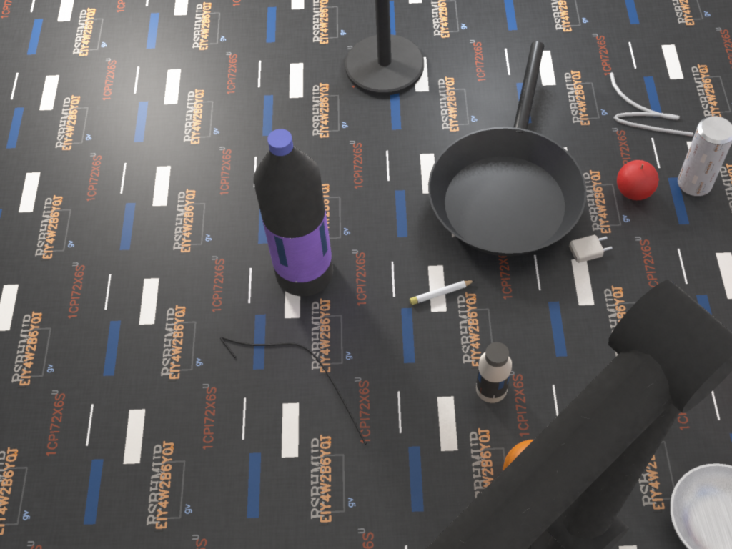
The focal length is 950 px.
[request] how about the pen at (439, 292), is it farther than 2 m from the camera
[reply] nope
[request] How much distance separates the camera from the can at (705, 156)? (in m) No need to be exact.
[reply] 1.4
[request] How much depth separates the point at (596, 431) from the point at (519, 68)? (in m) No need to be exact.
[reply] 0.9
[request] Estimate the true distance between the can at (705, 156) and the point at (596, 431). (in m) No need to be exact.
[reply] 0.8
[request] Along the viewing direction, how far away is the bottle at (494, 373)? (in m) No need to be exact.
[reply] 1.2
